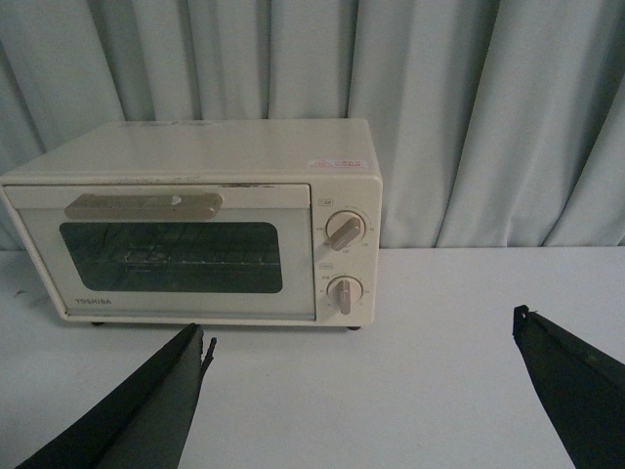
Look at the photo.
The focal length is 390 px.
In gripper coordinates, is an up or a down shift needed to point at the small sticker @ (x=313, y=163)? down
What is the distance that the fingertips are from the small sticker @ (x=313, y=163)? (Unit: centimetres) 26.2
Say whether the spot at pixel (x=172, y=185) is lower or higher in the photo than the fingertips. higher
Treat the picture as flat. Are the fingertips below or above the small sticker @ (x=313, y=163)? below
